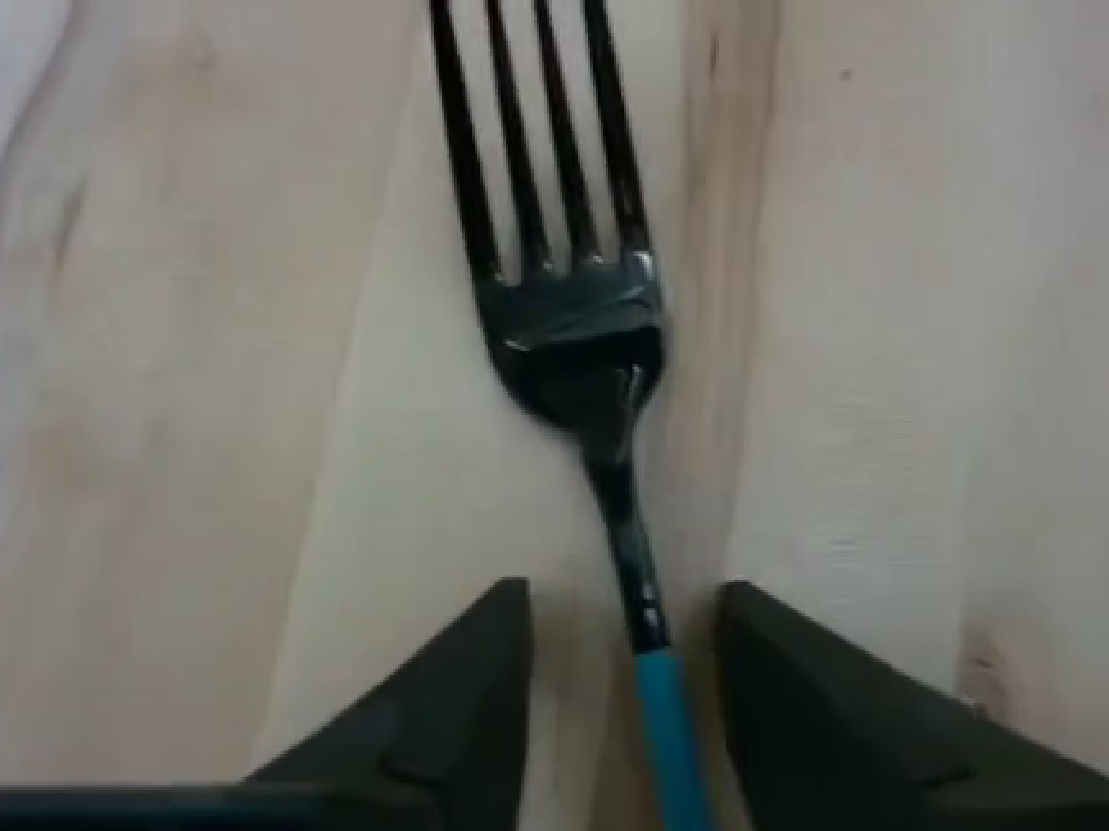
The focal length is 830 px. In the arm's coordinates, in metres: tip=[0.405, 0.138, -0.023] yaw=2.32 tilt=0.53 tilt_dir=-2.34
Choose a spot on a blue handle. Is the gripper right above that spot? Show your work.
Blue handle: pixel (668, 755)
Going straight down, the gripper lands at: (625, 613)
Gap right in the image ≈ 0.003 m
Gap up in the image ≈ -0.015 m
Image right, in the arm's axes = (cos(yaw), sin(yaw)) = (cos(2.32), sin(2.32)) = (-0.681, 0.732)
Image up, in the arm's axes = (-sin(yaw), cos(yaw)) = (-0.732, -0.681)
Move = gap right * image right + gap up * image up = 0.003 * (-0.681, 0.732) + (-0.015) * (-0.732, -0.681) = (0.009, 0.012) m
Target = tip + move = (0.405, 0.138) + (0.009, 0.012) = (0.414, 0.150) m
Length of the move = sqrt(0.009^2 + 0.012^2) = 0.015 m
Lined up (within 0.02 m)? 0.015 < 0.02, so yes
